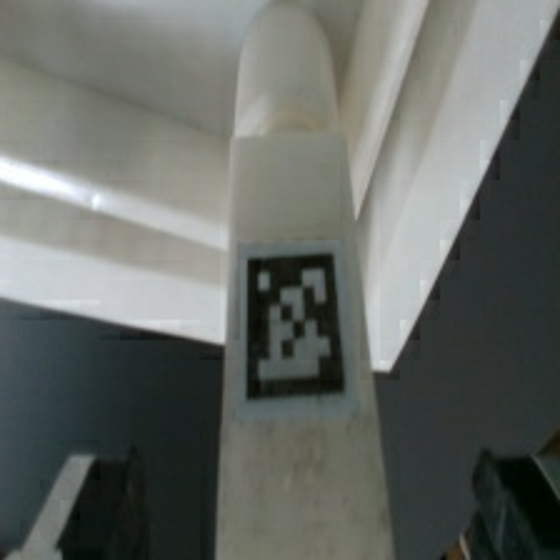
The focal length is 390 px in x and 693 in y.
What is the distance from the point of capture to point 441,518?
31.0cm

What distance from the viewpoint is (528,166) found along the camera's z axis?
0.155 m

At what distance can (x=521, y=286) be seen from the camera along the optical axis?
0.186 meters

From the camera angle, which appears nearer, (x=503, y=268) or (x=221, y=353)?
(x=503, y=268)

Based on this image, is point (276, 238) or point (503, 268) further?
point (503, 268)

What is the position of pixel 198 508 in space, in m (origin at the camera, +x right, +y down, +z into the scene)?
(-0.065, 0.100, 0.302)

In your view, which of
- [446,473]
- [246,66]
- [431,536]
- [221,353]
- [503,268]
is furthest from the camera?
[431,536]

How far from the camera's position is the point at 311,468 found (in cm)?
7.0

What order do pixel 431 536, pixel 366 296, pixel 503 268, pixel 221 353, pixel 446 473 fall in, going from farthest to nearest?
1. pixel 431 536
2. pixel 446 473
3. pixel 221 353
4. pixel 503 268
5. pixel 366 296

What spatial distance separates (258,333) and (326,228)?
21mm

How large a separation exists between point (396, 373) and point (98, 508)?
0.580ft

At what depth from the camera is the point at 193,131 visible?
138mm

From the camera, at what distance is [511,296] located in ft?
0.622

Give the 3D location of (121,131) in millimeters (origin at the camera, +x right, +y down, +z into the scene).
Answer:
(-53, -27, 129)

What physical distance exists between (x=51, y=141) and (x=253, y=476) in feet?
0.309

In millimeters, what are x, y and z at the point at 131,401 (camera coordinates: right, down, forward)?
(-89, 41, 232)

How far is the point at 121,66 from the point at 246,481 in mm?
95

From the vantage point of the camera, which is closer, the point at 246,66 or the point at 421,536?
the point at 246,66

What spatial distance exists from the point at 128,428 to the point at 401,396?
0.167m

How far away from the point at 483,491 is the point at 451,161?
5.5cm

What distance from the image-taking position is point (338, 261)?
86 mm

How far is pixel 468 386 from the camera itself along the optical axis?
0.225m

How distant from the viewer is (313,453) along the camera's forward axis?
0.071m
